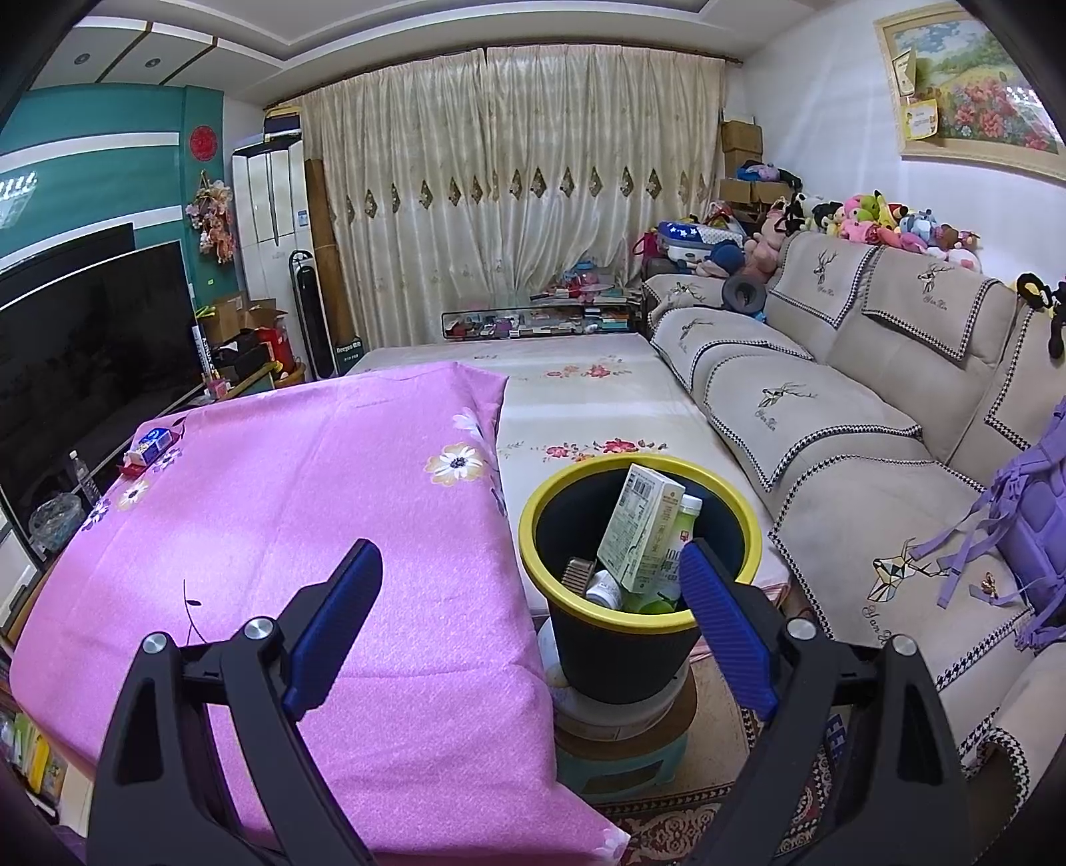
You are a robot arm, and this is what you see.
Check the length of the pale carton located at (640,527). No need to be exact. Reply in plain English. The longest measurement of the pale carton located at (640,527) is around 13 cm.
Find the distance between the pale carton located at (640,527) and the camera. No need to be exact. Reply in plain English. Relative to the camera, the pale carton located at (640,527) sits at a depth of 40 cm.
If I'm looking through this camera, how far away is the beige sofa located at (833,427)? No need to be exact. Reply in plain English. The beige sofa located at (833,427) has a depth from the camera of 83 cm.
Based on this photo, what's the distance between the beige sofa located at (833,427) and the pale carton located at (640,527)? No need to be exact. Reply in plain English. Measured point to point, the beige sofa located at (833,427) and the pale carton located at (640,527) are 79 cm apart.
